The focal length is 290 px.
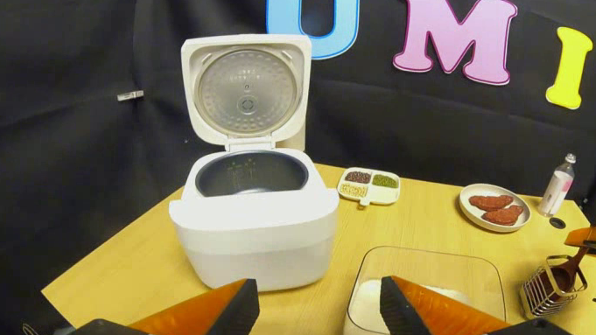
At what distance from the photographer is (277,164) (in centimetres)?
58.0

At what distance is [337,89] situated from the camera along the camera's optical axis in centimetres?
81.1

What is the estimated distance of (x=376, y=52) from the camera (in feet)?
2.33

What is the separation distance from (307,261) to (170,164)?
35.40 inches

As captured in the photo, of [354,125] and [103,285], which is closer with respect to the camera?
[103,285]

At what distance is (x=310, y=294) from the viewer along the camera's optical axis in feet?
1.37

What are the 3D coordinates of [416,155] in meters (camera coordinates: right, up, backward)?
(0.368, 0.041, -0.818)

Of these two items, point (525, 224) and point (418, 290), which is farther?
point (525, 224)

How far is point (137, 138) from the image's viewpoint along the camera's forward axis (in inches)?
38.40

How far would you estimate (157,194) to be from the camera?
108.3 centimetres

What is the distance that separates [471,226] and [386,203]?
221mm

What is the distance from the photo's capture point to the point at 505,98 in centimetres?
62.2

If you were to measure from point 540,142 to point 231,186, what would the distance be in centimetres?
90.8

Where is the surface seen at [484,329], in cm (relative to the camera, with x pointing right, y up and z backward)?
(7.1, -7.4, -7.4)

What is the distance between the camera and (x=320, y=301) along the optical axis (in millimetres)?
403

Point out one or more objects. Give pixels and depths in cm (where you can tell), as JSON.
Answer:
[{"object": "wire chopstick holder", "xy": [545, 289]}, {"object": "white rice cooker", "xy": [254, 228], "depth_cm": 31.7}]

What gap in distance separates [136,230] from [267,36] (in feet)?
1.79
